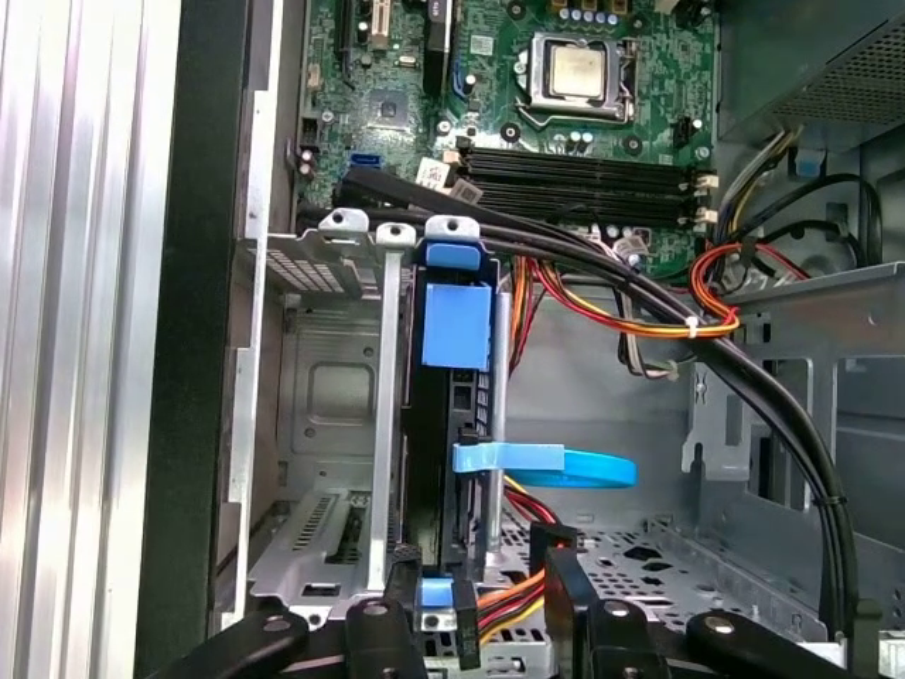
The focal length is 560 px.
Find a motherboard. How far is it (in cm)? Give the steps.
Location: (566, 85)
Opposite edges: (299, 123), (710, 140)
Apparent size = sqrt((710 - 299)**2 + (140 - 123)**2) = 411 px
Real size ~ 24.3 cm
Distance = focal length * real size / apparent size = 560 * 24.3 / 411 = 33.1 cm
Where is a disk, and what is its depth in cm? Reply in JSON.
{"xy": [448, 426], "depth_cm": 18.0}
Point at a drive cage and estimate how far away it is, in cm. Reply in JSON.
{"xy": [333, 410], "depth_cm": 32.3}
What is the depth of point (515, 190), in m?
0.319
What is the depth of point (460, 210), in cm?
24.9
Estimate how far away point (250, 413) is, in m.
0.161
